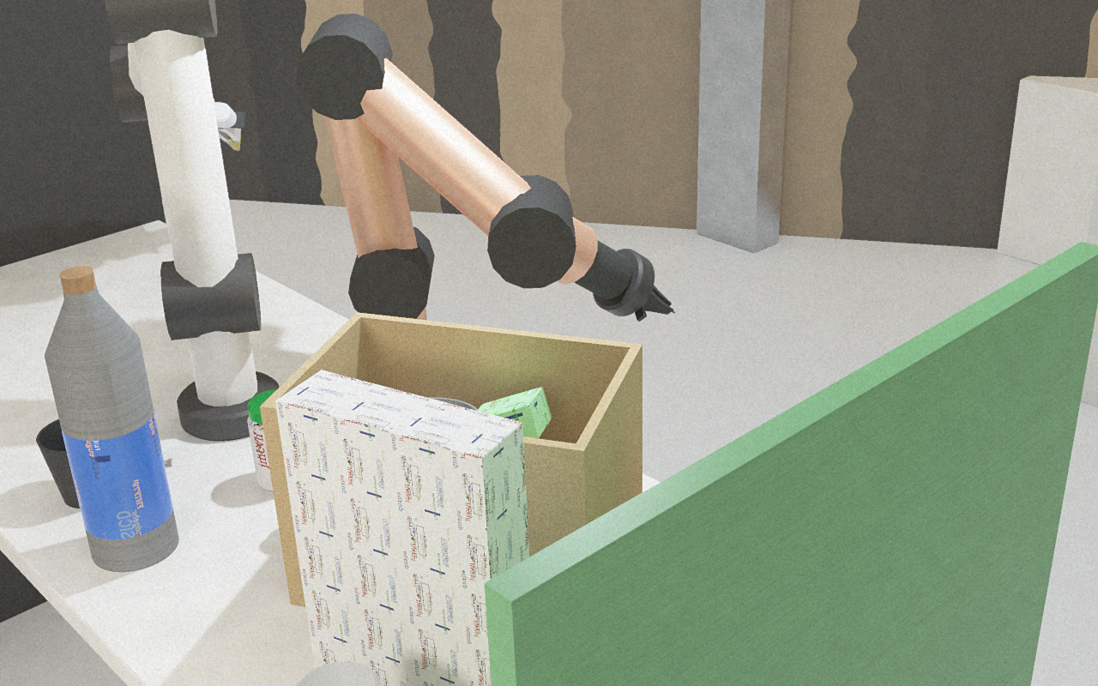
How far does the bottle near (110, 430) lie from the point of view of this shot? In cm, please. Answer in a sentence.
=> The z-distance from the camera to the bottle near (110, 430) is 122.9 cm.
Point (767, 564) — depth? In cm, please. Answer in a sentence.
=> The distance from the camera to point (767, 564) is 75.7 cm.
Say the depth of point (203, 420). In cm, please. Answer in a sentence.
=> Along the camera's viewing axis, point (203, 420) is 151.0 cm out.
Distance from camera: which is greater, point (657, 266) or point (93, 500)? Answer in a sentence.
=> Of point (657, 266) and point (93, 500), the one with the larger depth is point (657, 266).
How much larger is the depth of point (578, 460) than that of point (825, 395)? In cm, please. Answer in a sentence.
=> Relative to the camera, point (578, 460) is deeper than point (825, 395) by 29.7 cm.
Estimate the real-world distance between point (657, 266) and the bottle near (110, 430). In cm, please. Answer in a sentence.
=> The actual distance between point (657, 266) and the bottle near (110, 430) is close to 240.2 cm.
